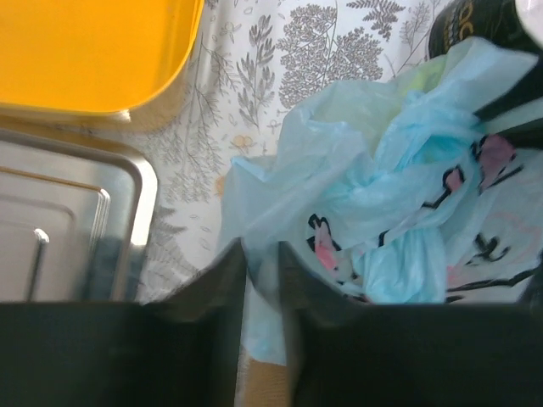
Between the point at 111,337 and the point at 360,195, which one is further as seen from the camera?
the point at 360,195

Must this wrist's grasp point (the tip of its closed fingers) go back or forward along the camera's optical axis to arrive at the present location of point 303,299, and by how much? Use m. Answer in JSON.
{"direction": "back", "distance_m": 0.069}

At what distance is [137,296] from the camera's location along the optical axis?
0.982 ft

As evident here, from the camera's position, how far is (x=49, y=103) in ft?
0.921

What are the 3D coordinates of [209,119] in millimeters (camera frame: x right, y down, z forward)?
(-50, -79, 305)

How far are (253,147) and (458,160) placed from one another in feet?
0.581

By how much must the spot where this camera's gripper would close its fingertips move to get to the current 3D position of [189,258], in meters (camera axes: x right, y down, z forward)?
(-0.068, 0.029, 0.156)

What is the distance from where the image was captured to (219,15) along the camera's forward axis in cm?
30.4

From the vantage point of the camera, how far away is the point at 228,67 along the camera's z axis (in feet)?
1.006

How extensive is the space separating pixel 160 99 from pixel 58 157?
14.4 centimetres

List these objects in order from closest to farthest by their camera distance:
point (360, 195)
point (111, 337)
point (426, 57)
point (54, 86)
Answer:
point (111, 337), point (360, 195), point (54, 86), point (426, 57)

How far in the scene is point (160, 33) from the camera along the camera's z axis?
0.959 ft

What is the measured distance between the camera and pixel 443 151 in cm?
18.3

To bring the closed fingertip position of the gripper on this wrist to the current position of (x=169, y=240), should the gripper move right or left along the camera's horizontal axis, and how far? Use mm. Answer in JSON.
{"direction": "left", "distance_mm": 85}

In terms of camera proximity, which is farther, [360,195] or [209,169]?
[209,169]

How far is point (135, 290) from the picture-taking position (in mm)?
297

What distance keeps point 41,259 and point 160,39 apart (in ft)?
0.719

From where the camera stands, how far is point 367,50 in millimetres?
326

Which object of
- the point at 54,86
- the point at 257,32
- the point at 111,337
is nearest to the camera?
the point at 111,337

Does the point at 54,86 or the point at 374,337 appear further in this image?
the point at 54,86

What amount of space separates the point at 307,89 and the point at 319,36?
5.4cm

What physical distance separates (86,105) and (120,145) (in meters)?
0.045

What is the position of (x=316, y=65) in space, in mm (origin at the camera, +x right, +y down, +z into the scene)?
(50, -136, 319)

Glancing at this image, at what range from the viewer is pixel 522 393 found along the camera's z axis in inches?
1.14

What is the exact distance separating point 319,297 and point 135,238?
249 millimetres

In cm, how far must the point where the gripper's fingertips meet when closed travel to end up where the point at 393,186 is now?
7.4

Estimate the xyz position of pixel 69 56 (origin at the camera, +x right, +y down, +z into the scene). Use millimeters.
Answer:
(-167, -129, 282)
